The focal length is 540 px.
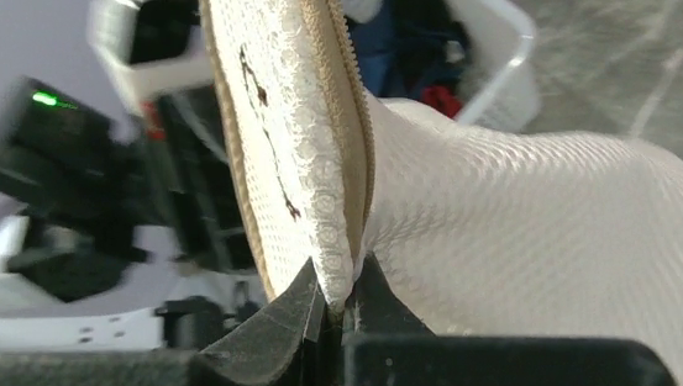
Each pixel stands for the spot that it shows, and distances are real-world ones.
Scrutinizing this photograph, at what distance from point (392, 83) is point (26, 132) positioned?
33.6cm

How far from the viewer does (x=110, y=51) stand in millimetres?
270

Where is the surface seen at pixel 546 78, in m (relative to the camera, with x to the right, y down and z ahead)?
(0.199, -0.111, 0.510)

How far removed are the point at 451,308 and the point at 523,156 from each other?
4.8 cm

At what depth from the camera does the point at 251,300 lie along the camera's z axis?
2.086ft

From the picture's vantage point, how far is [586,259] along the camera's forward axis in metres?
0.147

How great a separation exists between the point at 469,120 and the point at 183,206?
0.239 metres

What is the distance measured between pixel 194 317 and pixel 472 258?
455 mm

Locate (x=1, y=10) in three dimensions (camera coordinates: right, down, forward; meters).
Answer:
(-0.386, -0.208, 0.625)

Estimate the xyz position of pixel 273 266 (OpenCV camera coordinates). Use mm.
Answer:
(-24, 26, 191)

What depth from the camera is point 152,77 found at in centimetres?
27.5

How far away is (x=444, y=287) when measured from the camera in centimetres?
14.7

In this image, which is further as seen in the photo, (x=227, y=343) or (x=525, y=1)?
(x=525, y=1)

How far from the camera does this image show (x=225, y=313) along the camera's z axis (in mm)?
583

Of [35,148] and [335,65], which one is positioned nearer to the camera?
[335,65]

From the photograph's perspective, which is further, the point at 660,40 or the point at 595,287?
the point at 660,40

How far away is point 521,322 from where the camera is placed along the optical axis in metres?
0.150

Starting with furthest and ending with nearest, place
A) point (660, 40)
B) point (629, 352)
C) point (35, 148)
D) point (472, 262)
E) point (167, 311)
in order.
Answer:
point (167, 311)
point (660, 40)
point (35, 148)
point (472, 262)
point (629, 352)

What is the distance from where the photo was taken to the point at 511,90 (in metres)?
0.433

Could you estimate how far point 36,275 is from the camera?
0.367m

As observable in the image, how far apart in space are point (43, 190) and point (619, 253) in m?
0.293

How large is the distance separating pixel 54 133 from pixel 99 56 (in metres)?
0.433

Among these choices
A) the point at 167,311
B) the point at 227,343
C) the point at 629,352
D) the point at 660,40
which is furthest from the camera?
the point at 167,311
